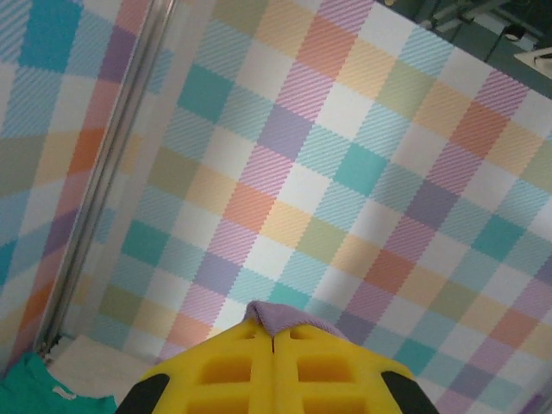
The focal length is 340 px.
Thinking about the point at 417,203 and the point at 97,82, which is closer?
the point at 97,82

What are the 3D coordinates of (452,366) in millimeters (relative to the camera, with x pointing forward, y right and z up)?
(835, 452, -396)

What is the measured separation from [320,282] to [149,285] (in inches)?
15.41

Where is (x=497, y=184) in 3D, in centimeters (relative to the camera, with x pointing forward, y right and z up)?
(70.4, 47.5, 5.0)

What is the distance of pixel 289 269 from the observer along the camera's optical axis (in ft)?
2.503

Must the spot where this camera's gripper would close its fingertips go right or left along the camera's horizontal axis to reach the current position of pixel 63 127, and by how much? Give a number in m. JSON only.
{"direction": "left", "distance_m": 0.312}

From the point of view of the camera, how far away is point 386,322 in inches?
31.49

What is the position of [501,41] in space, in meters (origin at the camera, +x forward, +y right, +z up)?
(3.666, 2.521, 1.820)

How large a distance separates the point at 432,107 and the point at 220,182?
0.450 m

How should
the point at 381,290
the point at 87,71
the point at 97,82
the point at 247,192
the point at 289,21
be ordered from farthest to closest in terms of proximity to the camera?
the point at 381,290
the point at 247,192
the point at 289,21
the point at 97,82
the point at 87,71

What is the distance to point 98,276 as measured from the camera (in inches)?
30.30

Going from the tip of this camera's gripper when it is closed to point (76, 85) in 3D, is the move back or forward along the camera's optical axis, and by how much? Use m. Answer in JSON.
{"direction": "forward", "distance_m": 0.394}

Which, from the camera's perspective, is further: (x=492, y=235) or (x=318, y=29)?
(x=492, y=235)

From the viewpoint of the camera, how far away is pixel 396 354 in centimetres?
82.5

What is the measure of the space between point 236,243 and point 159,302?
23.8 cm

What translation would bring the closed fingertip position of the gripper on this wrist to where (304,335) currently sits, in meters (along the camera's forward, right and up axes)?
(-0.013, 0.007, 0.005)

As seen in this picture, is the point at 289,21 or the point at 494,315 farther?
the point at 494,315

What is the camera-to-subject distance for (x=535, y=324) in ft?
2.622

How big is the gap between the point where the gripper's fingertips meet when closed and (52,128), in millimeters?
514

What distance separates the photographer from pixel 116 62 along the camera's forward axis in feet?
1.856

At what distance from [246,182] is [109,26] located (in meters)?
0.355

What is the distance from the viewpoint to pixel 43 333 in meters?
0.775

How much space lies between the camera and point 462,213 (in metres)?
0.723

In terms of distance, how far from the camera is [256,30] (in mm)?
626

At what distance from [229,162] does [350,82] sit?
0.933ft

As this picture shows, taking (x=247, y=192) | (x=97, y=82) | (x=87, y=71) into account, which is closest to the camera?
(x=87, y=71)

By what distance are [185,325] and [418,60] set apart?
2.490ft
